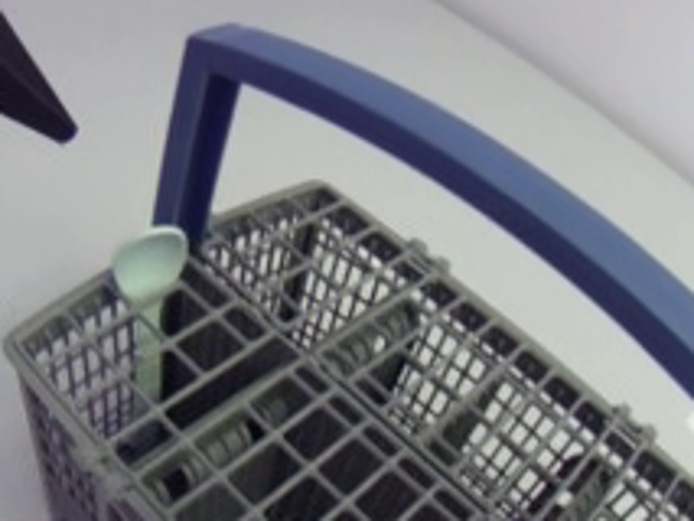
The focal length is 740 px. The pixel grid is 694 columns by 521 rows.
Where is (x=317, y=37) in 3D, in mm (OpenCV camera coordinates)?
(-25, -212, 679)

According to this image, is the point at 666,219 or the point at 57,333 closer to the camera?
the point at 57,333

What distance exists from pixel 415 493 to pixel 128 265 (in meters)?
0.114

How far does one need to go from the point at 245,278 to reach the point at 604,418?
136 millimetres

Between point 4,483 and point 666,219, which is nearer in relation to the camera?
point 4,483

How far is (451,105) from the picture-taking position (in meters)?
0.634

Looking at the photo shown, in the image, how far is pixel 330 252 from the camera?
28.5cm

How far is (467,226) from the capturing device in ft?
1.670

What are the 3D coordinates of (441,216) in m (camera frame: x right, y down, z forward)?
(0.065, -0.031, 0.511)

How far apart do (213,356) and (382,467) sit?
68 mm

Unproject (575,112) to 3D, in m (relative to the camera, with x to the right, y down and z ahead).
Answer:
(0.222, -0.148, 0.693)

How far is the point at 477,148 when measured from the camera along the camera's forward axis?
0.161 m

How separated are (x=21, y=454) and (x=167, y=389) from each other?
5.08 inches

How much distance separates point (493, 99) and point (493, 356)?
45.8 centimetres

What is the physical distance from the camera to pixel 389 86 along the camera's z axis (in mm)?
175

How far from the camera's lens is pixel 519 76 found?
28.39 inches

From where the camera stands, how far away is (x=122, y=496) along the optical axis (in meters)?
0.186

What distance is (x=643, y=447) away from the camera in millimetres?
237

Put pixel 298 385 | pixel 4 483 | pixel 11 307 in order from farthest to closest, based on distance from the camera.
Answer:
1. pixel 11 307
2. pixel 4 483
3. pixel 298 385

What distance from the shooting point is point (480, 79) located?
0.688 m

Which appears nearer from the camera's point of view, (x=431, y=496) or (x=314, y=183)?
(x=431, y=496)

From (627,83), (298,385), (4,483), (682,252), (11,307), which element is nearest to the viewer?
(298,385)

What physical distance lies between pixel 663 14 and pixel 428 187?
1.040 feet
